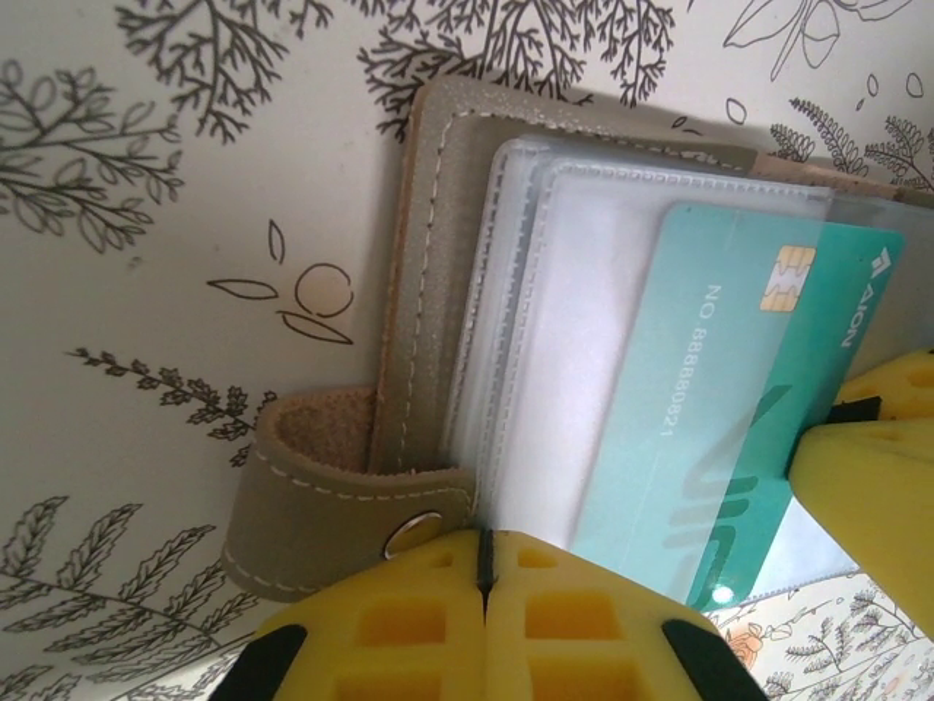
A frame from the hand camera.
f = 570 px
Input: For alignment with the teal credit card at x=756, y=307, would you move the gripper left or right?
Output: right
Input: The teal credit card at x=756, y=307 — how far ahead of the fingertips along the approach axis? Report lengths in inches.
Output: 0.7 in
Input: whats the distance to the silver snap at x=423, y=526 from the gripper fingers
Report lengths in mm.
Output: 18 mm
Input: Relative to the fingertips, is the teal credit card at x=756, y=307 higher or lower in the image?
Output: higher
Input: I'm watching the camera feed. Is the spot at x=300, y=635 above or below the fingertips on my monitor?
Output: below
